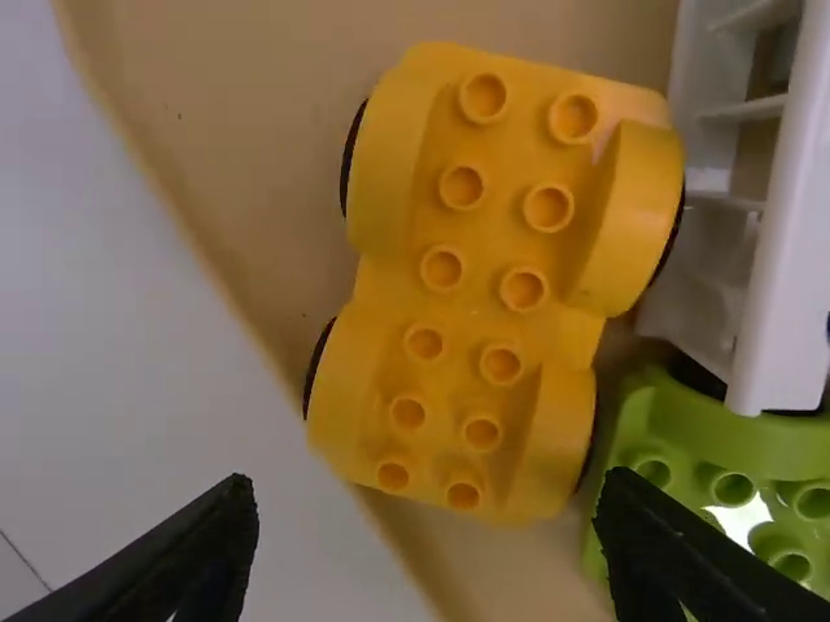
Suppose the picture is spun 180°: on which side of the white bar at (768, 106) does the yellow curved brick at (514, 184) land, left or right?
Options: left | right
right
Which arrow key, right or left, moves a cursor on this image from the white bar toward the yellow curved brick at (514, 184)?
Options: right | left
left
If you rotated this photo by 180 degrees, would the white bar be the higher of the two, compared with the green block at (754, 476)?
Options: yes | no
no
If detections are sorted by top-left-origin y in descending order, which comes first, the white bar or the green block at (754, 476)?
Options: the green block | the white bar
the green block
